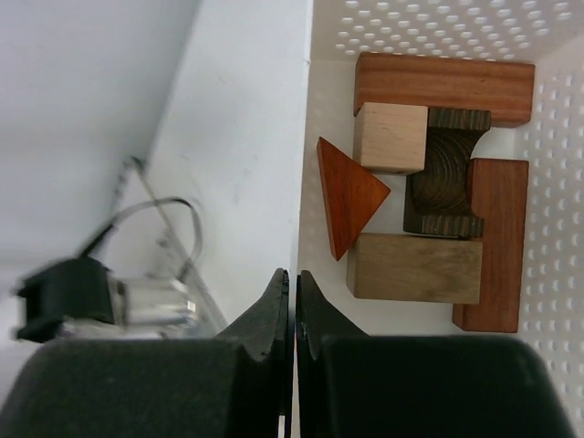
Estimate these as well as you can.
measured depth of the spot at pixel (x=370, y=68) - 18.4 cm
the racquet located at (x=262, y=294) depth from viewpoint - Not in this picture
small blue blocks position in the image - Not in this picture
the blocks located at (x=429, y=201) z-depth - 18.2 cm
